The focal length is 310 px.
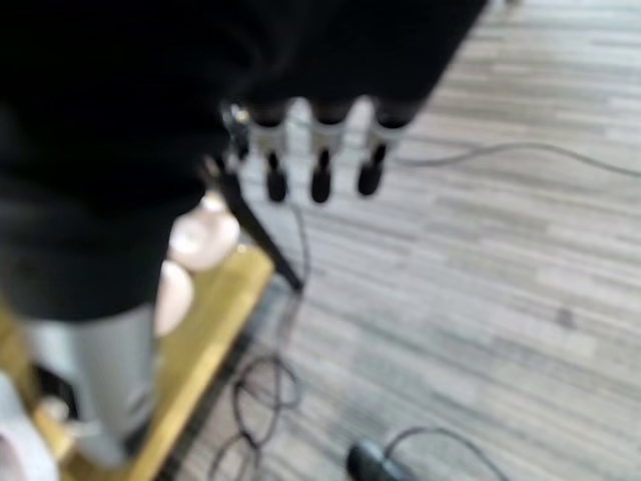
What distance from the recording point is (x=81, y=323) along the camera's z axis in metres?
0.062

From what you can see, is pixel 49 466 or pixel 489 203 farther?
pixel 489 203

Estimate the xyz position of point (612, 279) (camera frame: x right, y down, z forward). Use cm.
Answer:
(53.8, 4.1, 55.3)

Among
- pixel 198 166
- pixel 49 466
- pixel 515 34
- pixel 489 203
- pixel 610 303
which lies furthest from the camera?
pixel 515 34

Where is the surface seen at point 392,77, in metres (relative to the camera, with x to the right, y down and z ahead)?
(0.022, -0.045, 0.080)

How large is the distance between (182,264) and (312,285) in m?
0.360

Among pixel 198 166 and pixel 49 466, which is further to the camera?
pixel 49 466

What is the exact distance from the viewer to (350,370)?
0.600m

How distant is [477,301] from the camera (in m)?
0.597

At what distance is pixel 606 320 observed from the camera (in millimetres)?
526

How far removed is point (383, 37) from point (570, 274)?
0.691 m

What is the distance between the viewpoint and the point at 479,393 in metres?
0.527

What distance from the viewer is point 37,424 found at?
1.197 feet

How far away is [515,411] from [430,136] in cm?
63.0

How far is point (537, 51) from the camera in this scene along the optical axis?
848mm

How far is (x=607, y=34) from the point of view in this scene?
2.667ft

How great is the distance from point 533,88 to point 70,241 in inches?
41.10

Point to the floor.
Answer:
(480,261)
